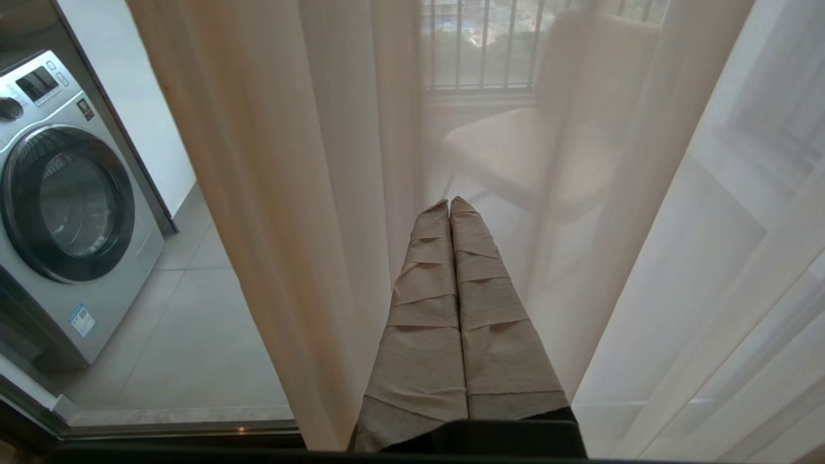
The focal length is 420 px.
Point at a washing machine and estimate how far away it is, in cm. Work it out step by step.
Position in the image: (81, 239)
Edges: (82, 90), (82, 367)
Apparent size = 367 - 90 = 277 px
Physical size ≈ 83.4 cm
Depth = focal length * physical size / apparent size = 420 * 83.4 / 277 = 126.5 cm
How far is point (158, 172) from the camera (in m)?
1.639
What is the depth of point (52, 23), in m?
1.204
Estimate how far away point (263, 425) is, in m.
1.154
